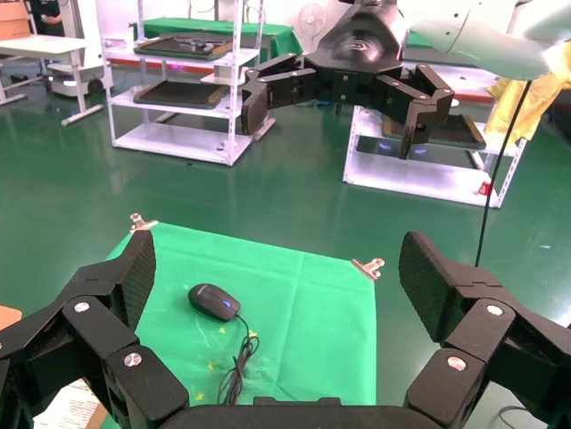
The depth of the point at x=221, y=310 is 68 cm.
The segment joining the point at x=263, y=341 and the point at x=221, y=310 has a length of 9 cm.
In camera coordinates, the point at x=20, y=386 has a depth of 9 cm.
